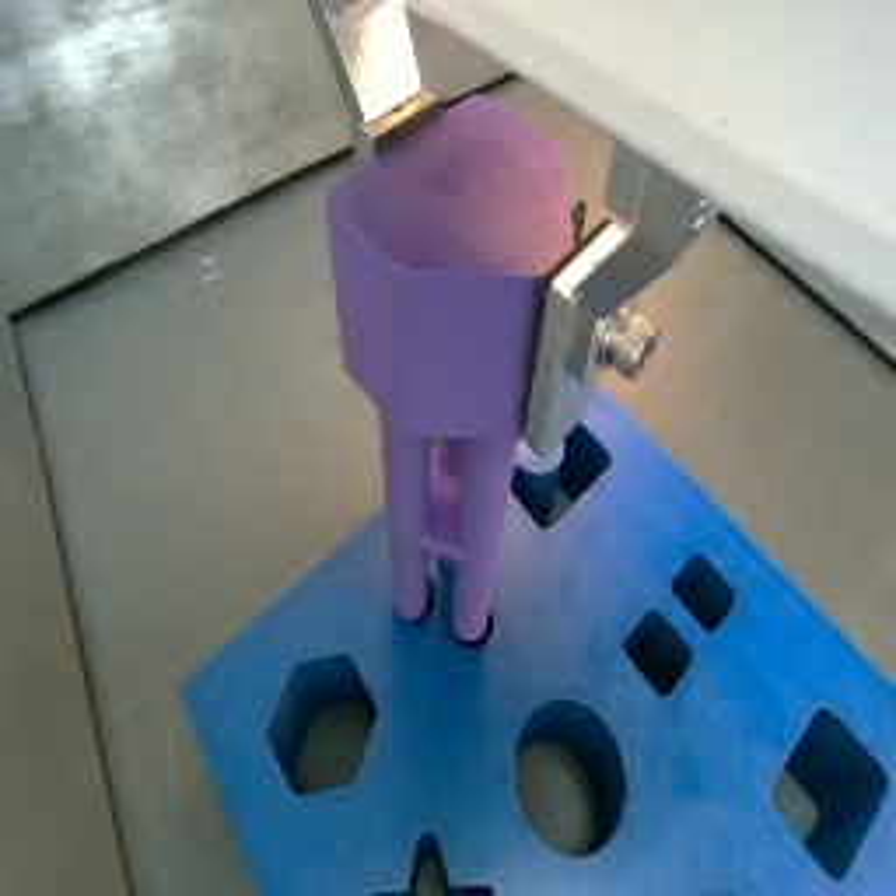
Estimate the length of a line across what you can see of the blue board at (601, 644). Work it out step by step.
Physical size: about 26.2 cm
Edge pixels: (229, 644), (848, 644)
Size in the image = 848 - 229 = 619 px
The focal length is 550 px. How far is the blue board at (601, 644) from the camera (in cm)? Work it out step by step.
Depth = focal length * physical size / size in the image = 550 * 26.2 / 619 = 23.3 cm
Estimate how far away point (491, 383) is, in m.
0.14
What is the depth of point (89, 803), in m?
0.24
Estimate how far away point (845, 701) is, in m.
0.22
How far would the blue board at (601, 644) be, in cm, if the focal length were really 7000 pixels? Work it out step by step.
Depth = focal length * physical size / size in the image = 7000 * 26.2 / 619 = 296.3 cm
